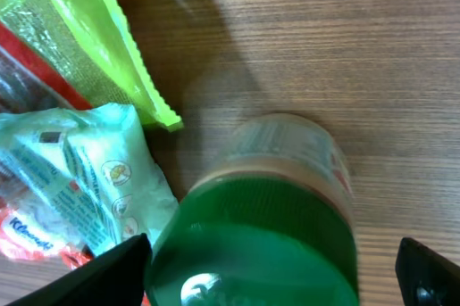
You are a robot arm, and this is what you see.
### side-to-side offset of the pale green packet at x=74, y=153 from fingertips
Options: right by 9 cm | left by 9 cm
left by 9 cm

### To line the tool tip up with the jar at x=255, y=248, do you move up or down in the image?
Options: down | up
up

### How far forward until the jaws are level with the pale green packet at x=74, y=153? A rough figure will do.
4 cm.

